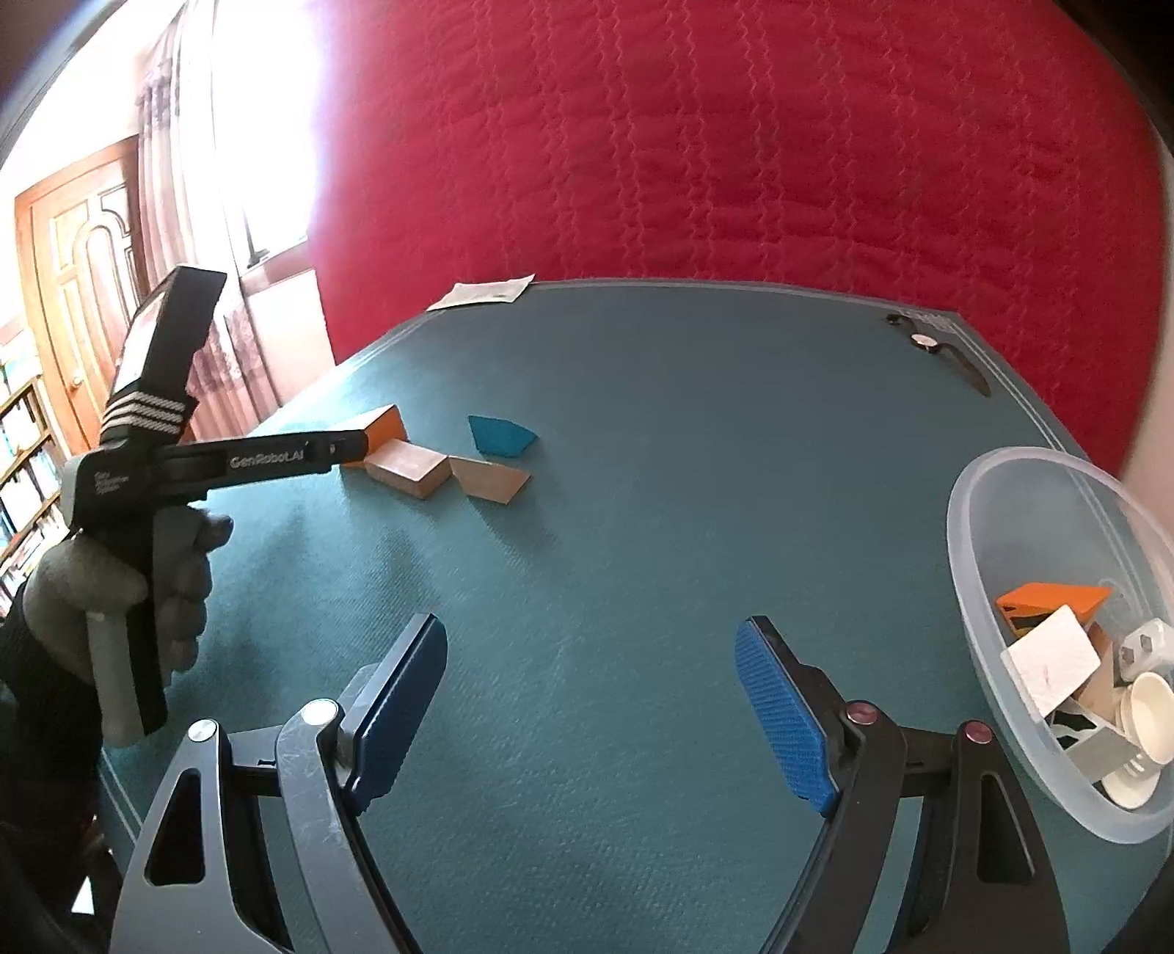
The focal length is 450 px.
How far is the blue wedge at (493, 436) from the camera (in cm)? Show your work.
True size ≈ 3.7 cm
Edge pixels: (472, 434), (532, 441)
Apparent size = sqrt((532 - 472)^2 + (441 - 434)^2) = 60 px
Depth = focal length * true size / apparent size = 450 * 3.7 / 60 = 27.8 cm
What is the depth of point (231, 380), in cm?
161.5
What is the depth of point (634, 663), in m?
0.154
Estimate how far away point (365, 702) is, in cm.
7.2
